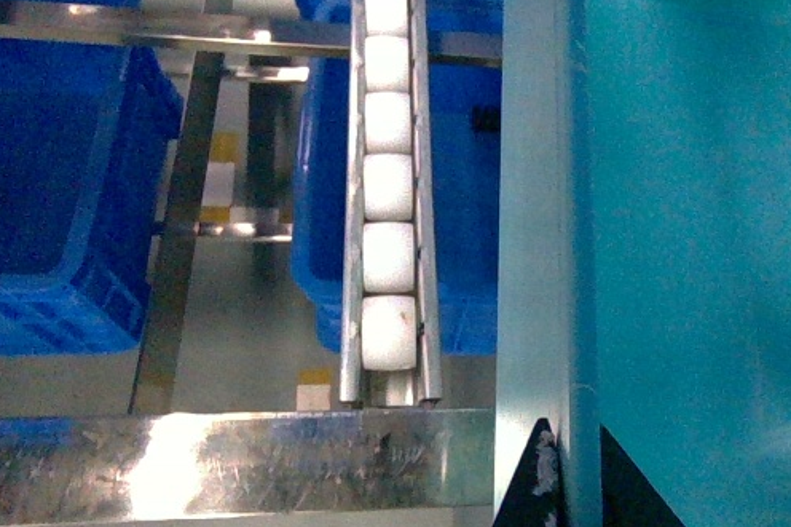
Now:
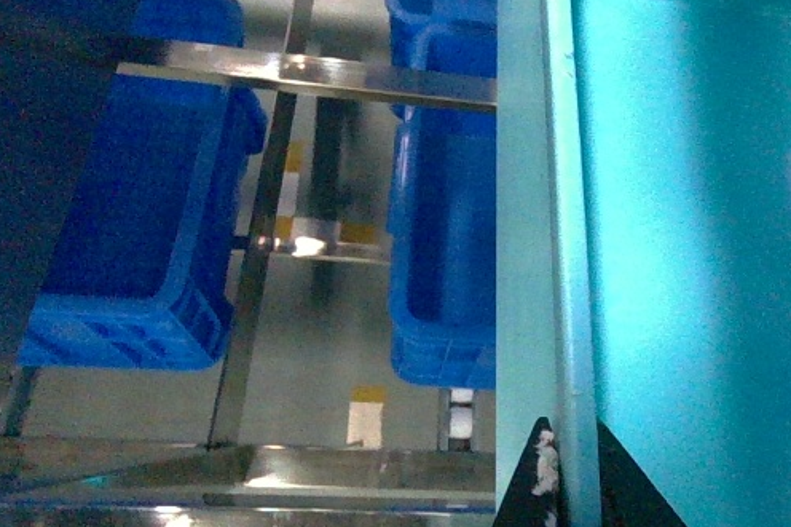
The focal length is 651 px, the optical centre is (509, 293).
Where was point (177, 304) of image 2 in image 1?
[78, 278]
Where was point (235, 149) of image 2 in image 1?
[141, 129]
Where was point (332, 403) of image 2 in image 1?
[277, 386]
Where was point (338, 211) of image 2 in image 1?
[277, 198]
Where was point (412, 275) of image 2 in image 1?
[317, 239]
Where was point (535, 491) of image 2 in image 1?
on the gripper
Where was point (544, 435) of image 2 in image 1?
on the gripper
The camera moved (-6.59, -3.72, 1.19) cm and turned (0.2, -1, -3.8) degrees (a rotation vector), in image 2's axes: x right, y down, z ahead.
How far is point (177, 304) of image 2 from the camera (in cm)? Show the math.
In image 1: (78, 278)
Lens distortion: small
Without the rotation = (78, 278) rotated by (-0.2, 1, 3.8) degrees = (96, 253)
Parallax in x = 96 − 177 = -81 px
Pixels from centre = 96 − 509 = -413 px
Depth = (focal length × move right − pixels from centre × move ahead) ÷ parallax = (651 × (-6.59) − (-413) × 1.19) ÷ (-81) = (-4290.09 − (-491.47)) ÷ (-81) = -3798.62 ÷ (-81) = 46.9 cm
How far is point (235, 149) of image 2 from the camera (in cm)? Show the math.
In image 1: (141, 129)
Lens distortion: small
Without the rotation = (141, 129) rotated by (-0.2, 1, 3.8) degrees = (168, 110)
Parallax in x = 168 − 235 = -67 px
Pixels from centre = 168 − 509 = -341 px
Depth = (focal length × move right − pixels from centre × move ahead) ÷ parallax = (651 × (-6.59) − (-341) × 1.19) ÷ (-67) = (-4290.09 − (-405.79)) ÷ (-67) = -3884.3 ÷ (-67) = 58.0 cm
